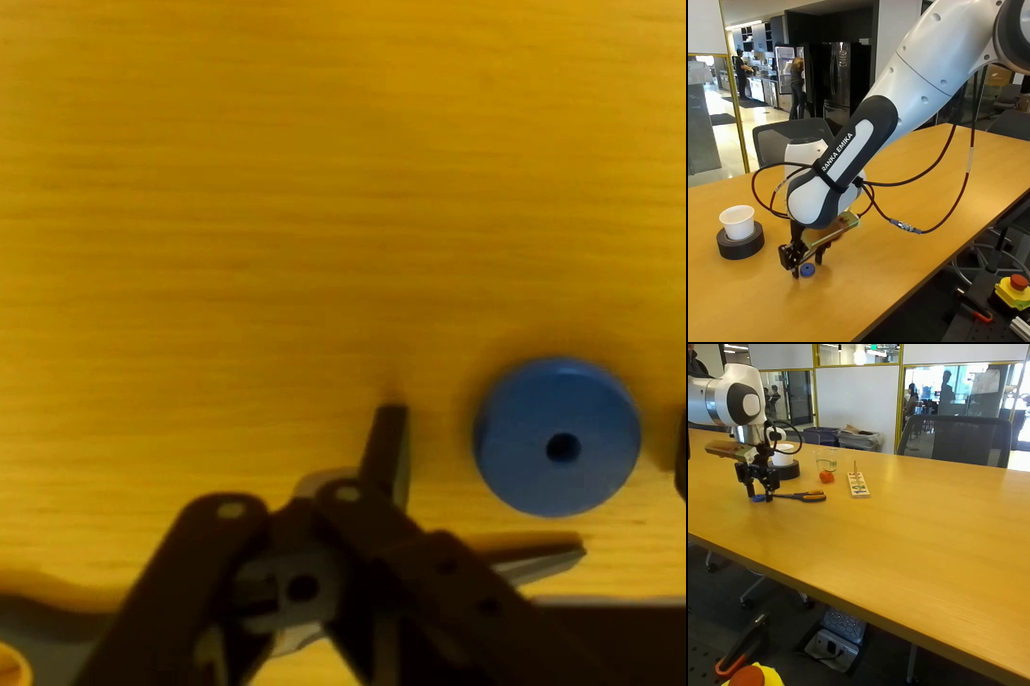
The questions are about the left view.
How wide should I open the fingers to get around the blue disc @ (560,485) in centimetres? Answer in JSON.
Answer: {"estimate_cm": 4}
depth of the blue disc @ (560,485)
Answer in centimetres. Answer in JSON.
Answer: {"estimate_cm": 16}
